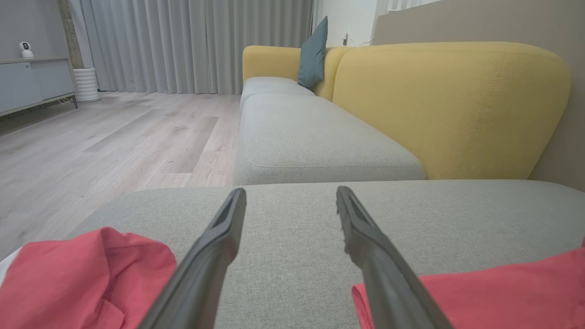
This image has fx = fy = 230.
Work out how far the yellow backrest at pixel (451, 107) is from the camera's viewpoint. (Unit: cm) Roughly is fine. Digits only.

66

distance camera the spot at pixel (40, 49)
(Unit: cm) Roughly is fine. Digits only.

218

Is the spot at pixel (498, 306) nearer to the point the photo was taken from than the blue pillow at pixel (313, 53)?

yes

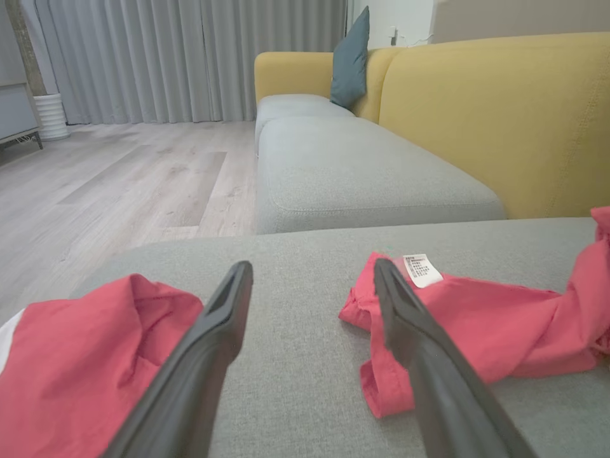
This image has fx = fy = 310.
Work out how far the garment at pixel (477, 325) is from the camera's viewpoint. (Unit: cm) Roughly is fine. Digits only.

24

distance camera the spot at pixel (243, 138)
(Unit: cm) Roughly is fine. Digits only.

280

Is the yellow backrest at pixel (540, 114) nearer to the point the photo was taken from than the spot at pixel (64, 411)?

no

